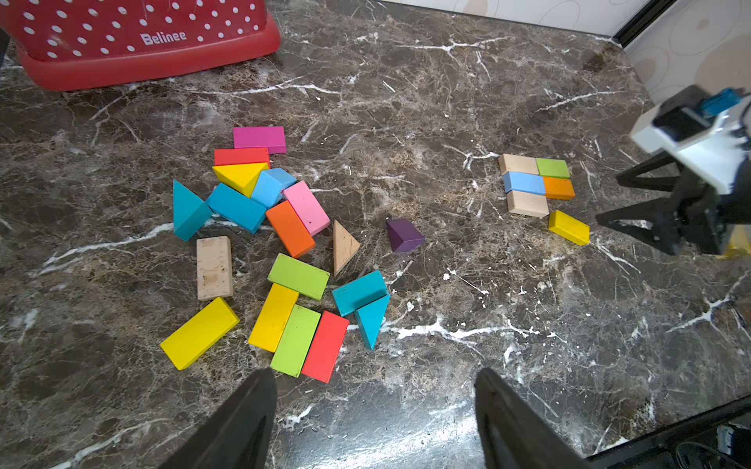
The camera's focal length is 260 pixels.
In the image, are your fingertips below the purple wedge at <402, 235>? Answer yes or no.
yes

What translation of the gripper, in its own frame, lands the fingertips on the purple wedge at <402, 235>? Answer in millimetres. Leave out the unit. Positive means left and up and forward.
[-36, -53, 213]

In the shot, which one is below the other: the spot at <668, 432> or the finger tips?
the spot at <668, 432>

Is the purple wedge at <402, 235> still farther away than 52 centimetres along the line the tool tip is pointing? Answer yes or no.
no

